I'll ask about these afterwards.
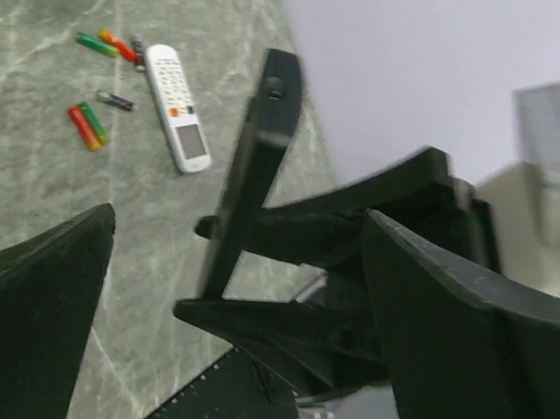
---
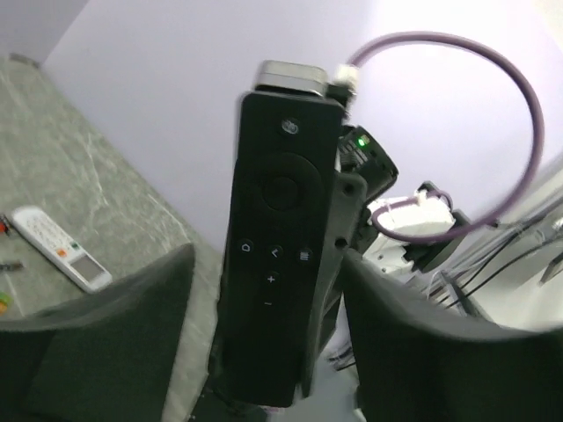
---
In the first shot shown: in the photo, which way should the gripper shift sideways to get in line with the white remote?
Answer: Left.
